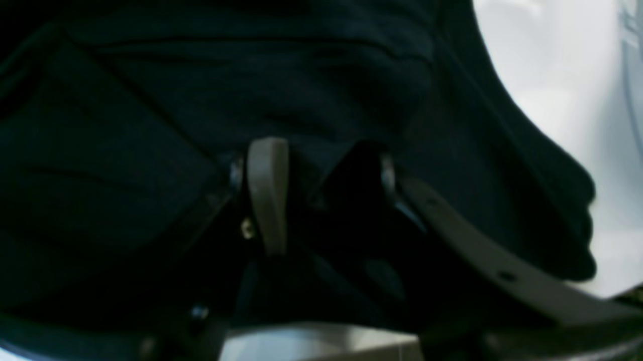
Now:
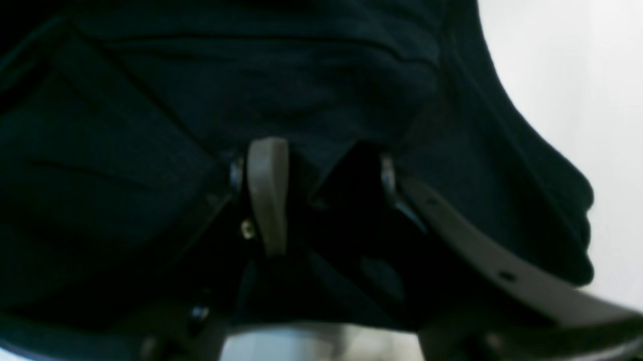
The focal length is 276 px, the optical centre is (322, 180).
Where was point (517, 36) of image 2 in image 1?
out of view
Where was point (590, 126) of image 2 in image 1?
[577, 55]
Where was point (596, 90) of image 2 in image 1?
[582, 19]
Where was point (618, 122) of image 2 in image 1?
[606, 50]
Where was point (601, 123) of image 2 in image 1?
[588, 52]
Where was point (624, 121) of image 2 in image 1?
[612, 49]
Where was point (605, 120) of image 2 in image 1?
[592, 49]
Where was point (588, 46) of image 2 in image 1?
out of view
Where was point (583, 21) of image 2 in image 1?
out of view
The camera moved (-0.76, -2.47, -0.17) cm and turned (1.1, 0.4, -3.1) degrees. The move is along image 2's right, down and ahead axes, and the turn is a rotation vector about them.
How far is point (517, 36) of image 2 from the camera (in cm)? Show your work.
Match in image 1: out of view, so can't triangulate
Depth by eye ≈ 13.7 cm
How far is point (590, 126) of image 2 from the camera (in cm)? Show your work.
Match in image 1: (577, 55)
Lens distortion: small
Corrected for the turn = (577, 55) rotated by (-1.1, -0.4, 3.1) degrees = (578, 76)
Parallax in y = 76 - 126 = -50 px
Pixels from centre = 76 - 180 = -104 px
Depth = (focal length * move down - pixels from centre * move ahead) / parallax = (276 * (-2.47) - (-104) * (-0.17)) / (-50) = (-681.72 - 17.68) / (-50) = -699.4 / (-50) = 14.0 cm
